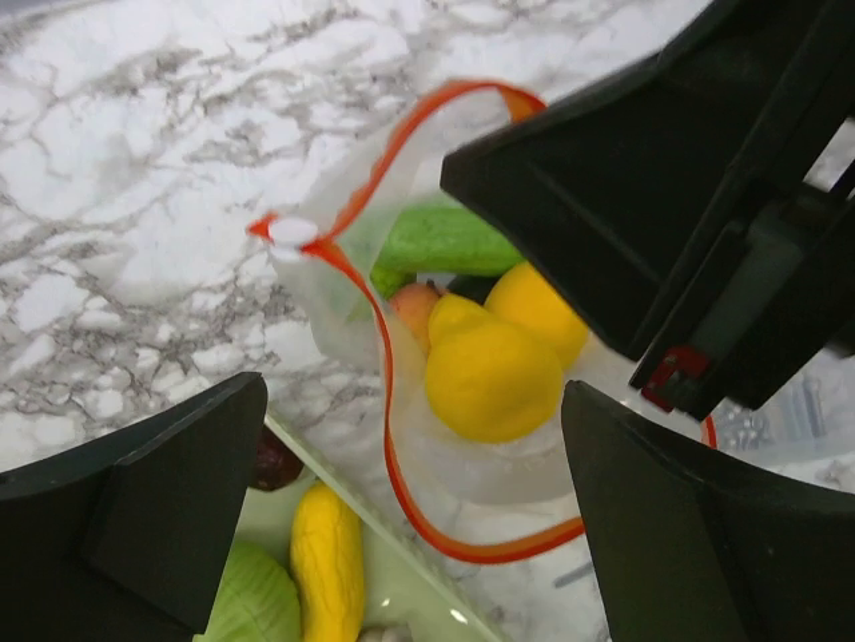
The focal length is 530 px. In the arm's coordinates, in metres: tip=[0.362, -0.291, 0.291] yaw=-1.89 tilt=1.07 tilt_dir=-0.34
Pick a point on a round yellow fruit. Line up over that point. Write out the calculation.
Round yellow fruit: pixel (556, 327)
Spot straight below the gripper: (408, 417)
Gap right in the picture ≈ 0.082 m
Gap up in the picture ≈ 0.046 m
Picture right, in the arm's axes = (cos(yaw), sin(yaw)) = (cos(-1.89), sin(-1.89)) = (-0.314, -0.949)
Picture up, in the arm's axes = (-sin(yaw), cos(yaw)) = (0.949, -0.314)
Move = gap right * picture right + gap up * picture up = 0.082 * (-0.314, -0.949) + 0.046 * (0.949, -0.314) = (0.018, -0.092) m
New position = tip + move = (0.362, -0.291) + (0.018, -0.092) = (0.380, -0.383) m
Distance to move = sqrt(0.018^2 + (-0.092)^2) = 0.094 m
Already lined up (within 0.02 m)? 0.094 >= 0.02, so no
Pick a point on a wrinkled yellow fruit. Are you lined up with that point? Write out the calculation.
Wrinkled yellow fruit: pixel (325, 528)
Spot straight below the gripper: (408, 417)
Gap right in the picture ≈ -0.056 m
Gap up in the picture ≈ -0.076 m
Picture right, in the arm's axes = (cos(yaw), sin(yaw)) = (cos(-1.89), sin(-1.89)) = (-0.314, -0.949)
Picture up, in the arm's axes = (-sin(yaw), cos(yaw)) = (0.949, -0.314)
Move = gap right * picture right + gap up * picture up = -0.056 * (-0.314, -0.949) + (-0.076) * (0.949, -0.314) = (-0.055, 0.077) m
New position = tip + move = (0.362, -0.291) + (-0.055, 0.077) = (0.307, -0.214) m
Distance to move = sqrt((-0.055)^2 + 0.077^2) = 0.095 m
Lined up (within 0.02 m)? 0.095 >= 0.02, so no
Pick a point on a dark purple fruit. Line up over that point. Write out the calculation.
Dark purple fruit: pixel (277, 468)
Spot straight below the gripper: (408, 417)
Gap right in the picture ≈ -0.090 m
Gap up in the picture ≈ -0.036 m
Picture right, in the arm's axes = (cos(yaw), sin(yaw)) = (cos(-1.89), sin(-1.89)) = (-0.314, -0.949)
Picture up, in the arm's axes = (-sin(yaw), cos(yaw)) = (0.949, -0.314)
Move = gap right * picture right + gap up * picture up = -0.090 * (-0.314, -0.949) + (-0.036) * (0.949, -0.314) = (-0.006, 0.097) m
New position = tip + move = (0.362, -0.291) + (-0.006, 0.097) = (0.356, -0.194) m
Distance to move = sqrt((-0.006)^2 + 0.097^2) = 0.097 m
Already lined up (within 0.02 m)? 0.097 >= 0.02, so no
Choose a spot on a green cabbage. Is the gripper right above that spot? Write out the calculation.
Green cabbage: pixel (257, 605)
Spot straight below the gripper: (408, 417)
Gap right in the picture ≈ -0.092 m
Gap up in the picture ≈ -0.115 m
Picture right, in the arm's axes = (cos(yaw), sin(yaw)) = (cos(-1.89), sin(-1.89)) = (-0.314, -0.949)
Picture up, in the arm's axes = (-sin(yaw), cos(yaw)) = (0.949, -0.314)
Move = gap right * picture right + gap up * picture up = -0.092 * (-0.314, -0.949) + (-0.115) * (0.949, -0.314) = (-0.080, 0.123) m
New position = tip + move = (0.362, -0.291) + (-0.080, 0.123) = (0.282, -0.168) m
Distance to move = sqrt((-0.080)^2 + 0.123^2) = 0.147 m
Lined up (within 0.02 m)? 0.147 >= 0.02, so no
